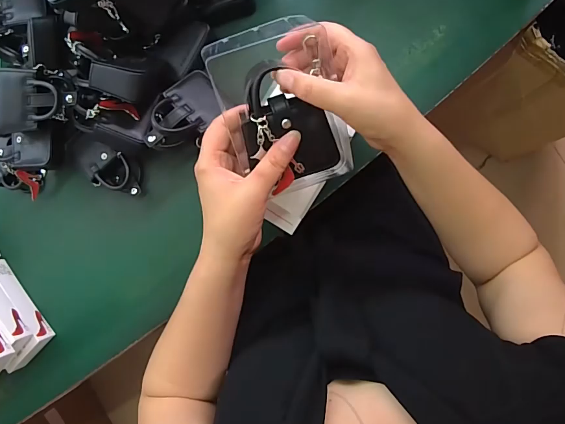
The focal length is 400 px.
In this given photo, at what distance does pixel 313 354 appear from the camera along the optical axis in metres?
0.274

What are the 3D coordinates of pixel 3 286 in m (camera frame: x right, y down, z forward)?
(-0.371, 0.107, 0.435)

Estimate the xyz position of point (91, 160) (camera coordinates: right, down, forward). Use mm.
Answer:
(-223, -59, 428)

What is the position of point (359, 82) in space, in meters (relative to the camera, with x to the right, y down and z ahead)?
(0.058, -0.094, 0.282)

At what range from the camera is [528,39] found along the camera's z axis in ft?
1.478

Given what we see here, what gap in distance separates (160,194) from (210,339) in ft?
0.648

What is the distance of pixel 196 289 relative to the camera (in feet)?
1.113

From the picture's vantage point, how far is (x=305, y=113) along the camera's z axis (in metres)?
0.315

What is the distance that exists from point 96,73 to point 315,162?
23.5cm

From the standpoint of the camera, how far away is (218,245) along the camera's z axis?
32.2cm

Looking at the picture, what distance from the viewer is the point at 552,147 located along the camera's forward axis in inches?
41.81

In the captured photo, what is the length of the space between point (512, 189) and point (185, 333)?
1.127 m

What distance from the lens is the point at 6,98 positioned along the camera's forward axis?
35.1cm

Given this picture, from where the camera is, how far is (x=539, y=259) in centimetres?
32.1

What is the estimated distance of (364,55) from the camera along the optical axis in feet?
0.930
